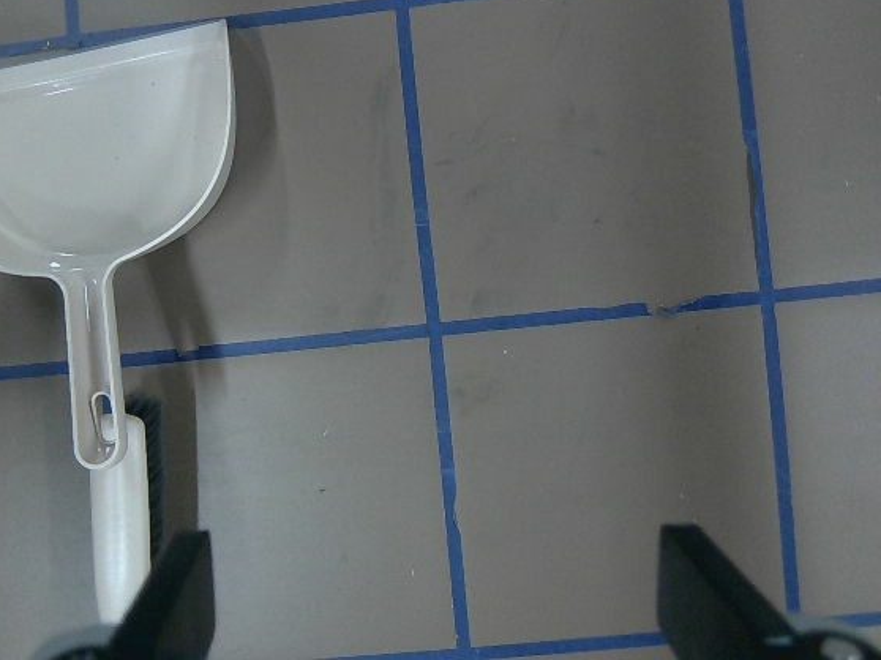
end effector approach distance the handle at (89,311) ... 30.9 cm.
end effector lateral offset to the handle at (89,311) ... 20.0 cm to the left.
